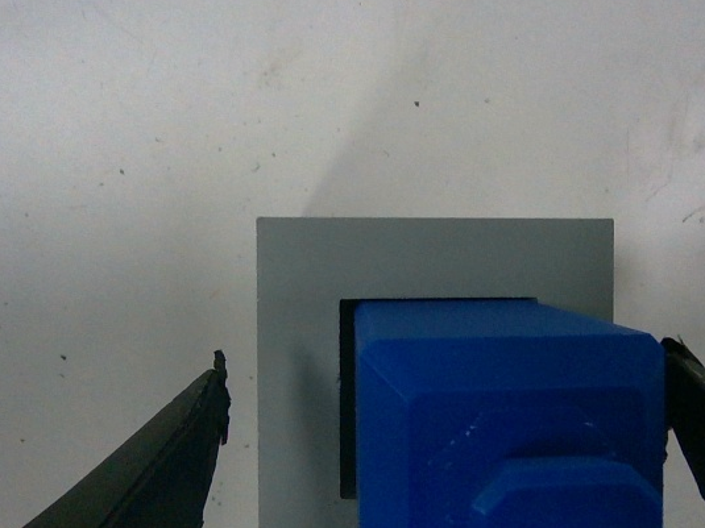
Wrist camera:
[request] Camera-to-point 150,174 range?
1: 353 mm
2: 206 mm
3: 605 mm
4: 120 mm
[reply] 2
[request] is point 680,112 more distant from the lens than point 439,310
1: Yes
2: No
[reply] 1
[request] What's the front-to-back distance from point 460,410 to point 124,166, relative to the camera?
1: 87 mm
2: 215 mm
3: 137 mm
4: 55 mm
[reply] 3
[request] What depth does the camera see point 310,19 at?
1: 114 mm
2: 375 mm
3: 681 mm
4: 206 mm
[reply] 4
